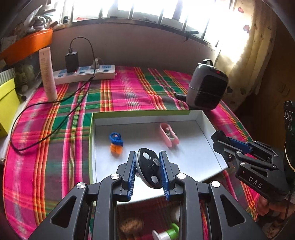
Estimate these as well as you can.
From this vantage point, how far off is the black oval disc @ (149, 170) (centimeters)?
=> 10.3 centimeters
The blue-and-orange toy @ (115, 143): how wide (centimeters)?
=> 2.1 centimeters
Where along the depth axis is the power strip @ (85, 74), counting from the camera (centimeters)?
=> 29.3 centimeters
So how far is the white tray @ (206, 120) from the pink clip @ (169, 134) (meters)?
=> 0.105 meters
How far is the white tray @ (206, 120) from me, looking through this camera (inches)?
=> 9.4 inches
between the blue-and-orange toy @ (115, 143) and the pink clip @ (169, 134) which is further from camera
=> the pink clip
